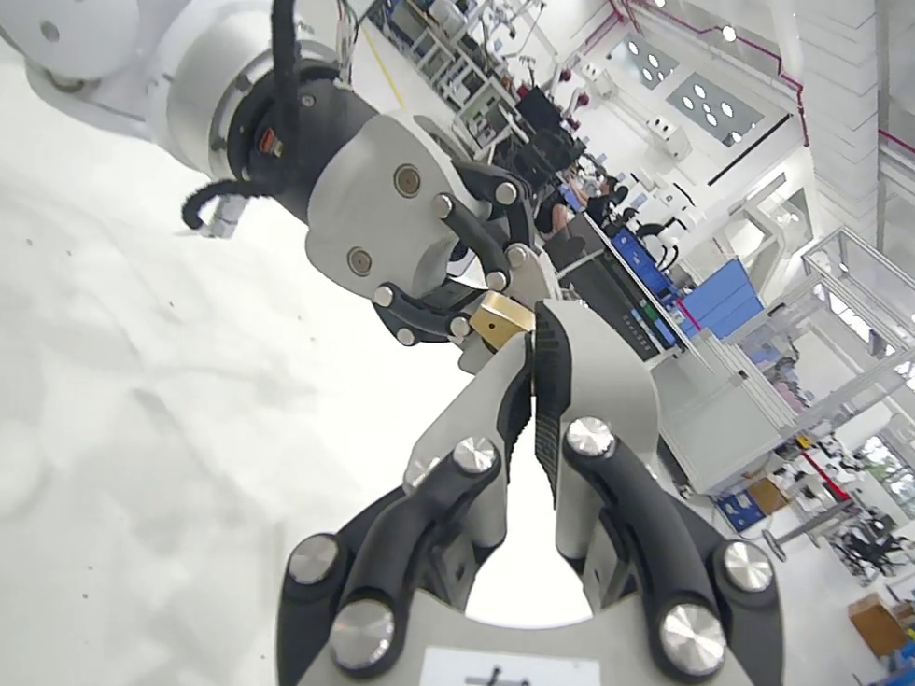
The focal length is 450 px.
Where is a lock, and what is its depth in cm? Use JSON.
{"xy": [496, 321], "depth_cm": 16.1}
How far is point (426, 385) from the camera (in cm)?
45.6
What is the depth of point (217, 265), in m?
0.351
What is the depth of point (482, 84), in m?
5.309
